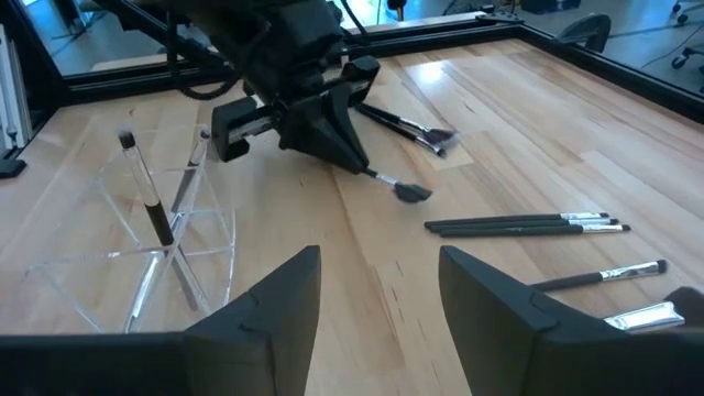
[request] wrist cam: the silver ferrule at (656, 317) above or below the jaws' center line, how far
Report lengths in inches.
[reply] 3.1 inches down
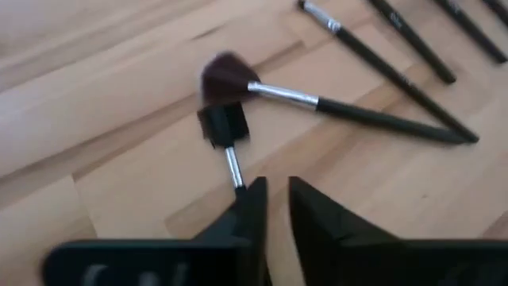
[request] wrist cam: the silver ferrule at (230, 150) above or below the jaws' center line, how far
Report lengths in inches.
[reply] 0.3 inches up
